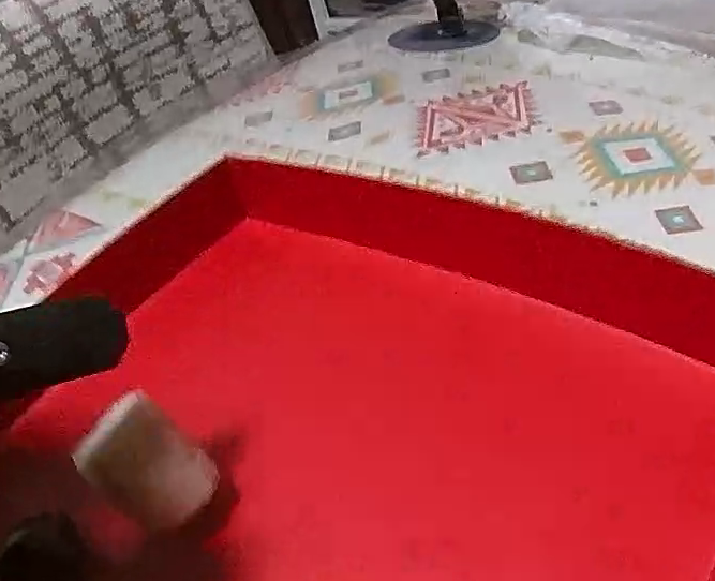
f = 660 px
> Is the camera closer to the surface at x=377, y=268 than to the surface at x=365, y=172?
yep
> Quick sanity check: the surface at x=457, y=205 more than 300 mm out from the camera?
nope
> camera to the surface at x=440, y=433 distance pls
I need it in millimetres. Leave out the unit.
182
